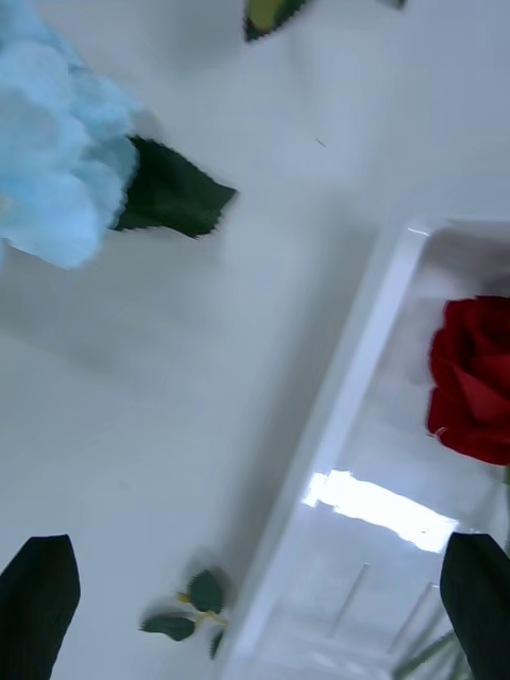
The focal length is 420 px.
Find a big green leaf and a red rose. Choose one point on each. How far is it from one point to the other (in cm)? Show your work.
Big green leaf: at (162, 187), depth ≈ 20.9 cm
Red rose: at (470, 364), depth ≈ 20.6 cm
Offset in the image plane ≈ 17.8 cm
Depth offset = 20.9 − 20.6 = 0.3 cm
Total distance = √(offset in the image plane² + depth offset²) = √(17.8² + 0.3²) = 17.8 cm
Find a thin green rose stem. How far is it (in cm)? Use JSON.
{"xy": [432, 650], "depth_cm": 29.9}
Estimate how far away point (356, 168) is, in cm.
20.9
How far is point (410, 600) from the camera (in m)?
0.29
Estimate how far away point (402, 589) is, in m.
0.28
